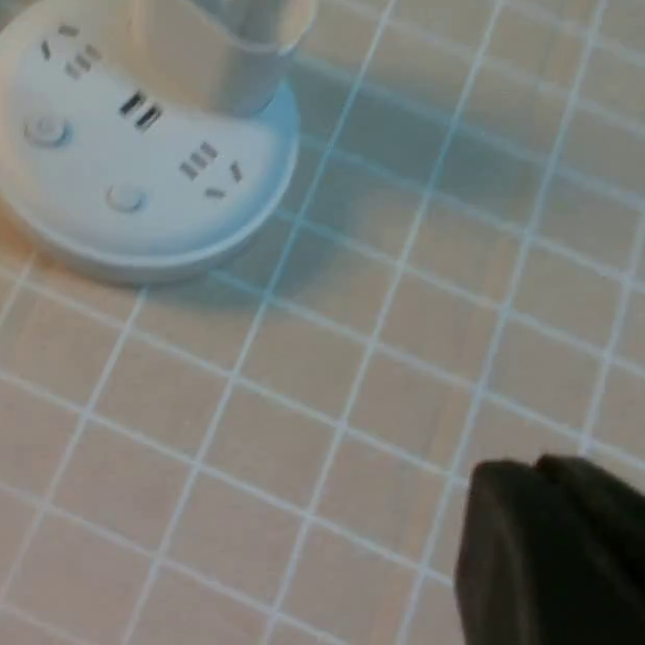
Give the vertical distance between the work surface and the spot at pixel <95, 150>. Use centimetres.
It's 3.3 cm up.
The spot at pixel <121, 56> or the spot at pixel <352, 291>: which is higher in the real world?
It's the spot at pixel <121, 56>.
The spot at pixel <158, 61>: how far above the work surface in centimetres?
It's 4.0 cm up.
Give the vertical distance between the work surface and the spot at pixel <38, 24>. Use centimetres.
Its height is 3.2 cm.
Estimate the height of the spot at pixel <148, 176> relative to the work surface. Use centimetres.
It's 3.3 cm up.
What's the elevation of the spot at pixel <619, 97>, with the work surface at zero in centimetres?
Its height is 0.0 cm.
